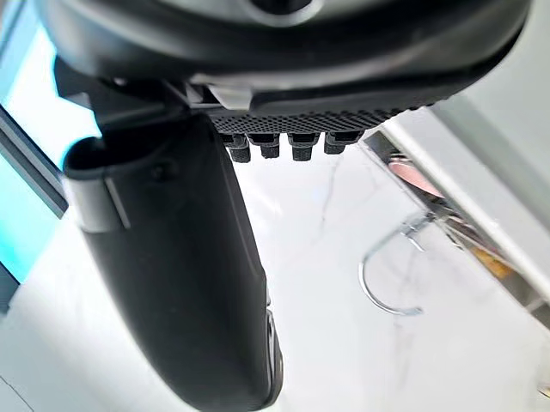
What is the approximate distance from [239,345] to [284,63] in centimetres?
6.3

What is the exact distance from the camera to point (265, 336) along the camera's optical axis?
78 millimetres

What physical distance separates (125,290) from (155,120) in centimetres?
3.3

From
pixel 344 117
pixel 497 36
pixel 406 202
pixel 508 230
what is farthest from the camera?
pixel 406 202

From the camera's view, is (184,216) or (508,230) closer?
(184,216)

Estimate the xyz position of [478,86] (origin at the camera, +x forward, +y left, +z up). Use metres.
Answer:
(0.357, -0.274, 0.169)

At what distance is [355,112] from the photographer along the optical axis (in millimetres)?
67

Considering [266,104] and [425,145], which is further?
[425,145]

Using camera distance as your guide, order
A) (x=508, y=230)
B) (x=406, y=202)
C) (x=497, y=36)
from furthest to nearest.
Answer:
(x=406, y=202) > (x=508, y=230) > (x=497, y=36)

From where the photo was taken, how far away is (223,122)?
8.6 cm

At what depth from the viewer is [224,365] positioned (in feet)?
0.210

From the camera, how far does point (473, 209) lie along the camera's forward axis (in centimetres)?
35.0

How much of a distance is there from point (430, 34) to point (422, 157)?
0.373 meters

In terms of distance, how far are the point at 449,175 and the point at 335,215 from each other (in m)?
0.566

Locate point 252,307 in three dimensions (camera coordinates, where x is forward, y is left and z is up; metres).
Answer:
(0.069, 0.007, -0.026)

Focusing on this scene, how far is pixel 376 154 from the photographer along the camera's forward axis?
2.311 ft

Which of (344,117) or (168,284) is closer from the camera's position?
(168,284)

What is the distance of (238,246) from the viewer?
6.4 cm

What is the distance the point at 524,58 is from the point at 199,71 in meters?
0.482

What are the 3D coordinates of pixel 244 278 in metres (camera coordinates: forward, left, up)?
(0.066, 0.008, -0.017)

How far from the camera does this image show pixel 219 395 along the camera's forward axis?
2.68 inches

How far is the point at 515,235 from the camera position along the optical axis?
343mm
